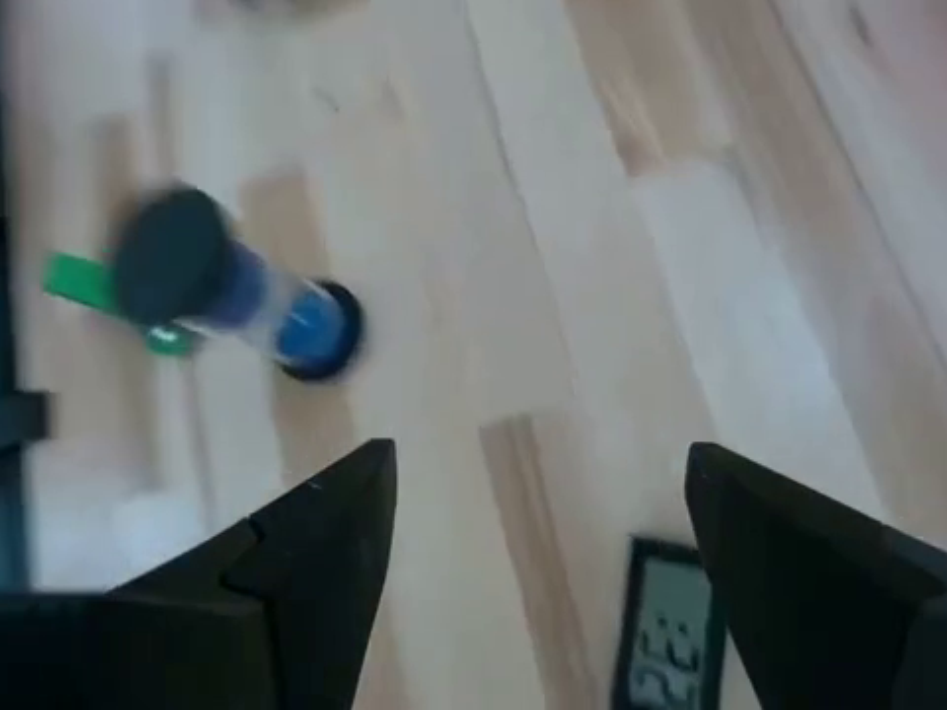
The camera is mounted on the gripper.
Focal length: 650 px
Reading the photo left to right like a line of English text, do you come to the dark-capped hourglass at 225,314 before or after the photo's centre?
before
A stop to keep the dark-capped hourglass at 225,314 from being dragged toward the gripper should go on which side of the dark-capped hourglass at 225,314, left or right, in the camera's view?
right
